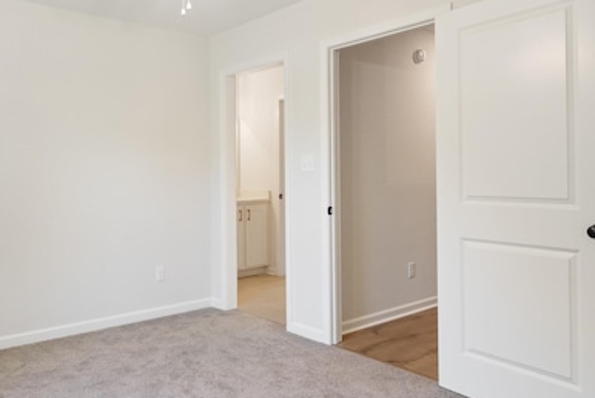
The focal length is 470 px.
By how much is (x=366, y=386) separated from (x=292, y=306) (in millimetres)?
969

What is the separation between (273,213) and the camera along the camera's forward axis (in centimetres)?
586

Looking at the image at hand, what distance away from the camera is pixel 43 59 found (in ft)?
10.3

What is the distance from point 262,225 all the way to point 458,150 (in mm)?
3373

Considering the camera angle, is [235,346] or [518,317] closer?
[518,317]

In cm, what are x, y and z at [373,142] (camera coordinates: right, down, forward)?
(58, -45, 389)

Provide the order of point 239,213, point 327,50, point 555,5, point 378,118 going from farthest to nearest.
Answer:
point 239,213 > point 378,118 > point 327,50 > point 555,5

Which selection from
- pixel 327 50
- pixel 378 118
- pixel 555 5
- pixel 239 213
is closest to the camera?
pixel 555 5

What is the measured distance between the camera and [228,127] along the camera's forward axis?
4.09m

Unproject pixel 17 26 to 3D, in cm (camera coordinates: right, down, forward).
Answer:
(-195, -120, 298)

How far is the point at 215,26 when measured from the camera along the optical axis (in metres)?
3.87

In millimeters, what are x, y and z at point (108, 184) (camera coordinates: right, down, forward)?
(-1480, -112, 3526)

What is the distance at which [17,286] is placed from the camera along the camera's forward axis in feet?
10.1

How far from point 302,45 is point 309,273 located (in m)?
1.65

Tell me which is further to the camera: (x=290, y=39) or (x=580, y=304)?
(x=290, y=39)

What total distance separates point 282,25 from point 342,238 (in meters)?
1.67

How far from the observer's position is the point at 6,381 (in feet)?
8.33

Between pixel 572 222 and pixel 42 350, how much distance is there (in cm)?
312

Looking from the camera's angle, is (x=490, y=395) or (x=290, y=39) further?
(x=290, y=39)

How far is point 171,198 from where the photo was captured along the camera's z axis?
3.94 metres

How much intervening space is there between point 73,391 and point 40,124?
5.97 feet

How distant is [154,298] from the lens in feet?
12.7

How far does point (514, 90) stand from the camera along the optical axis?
2.43 m
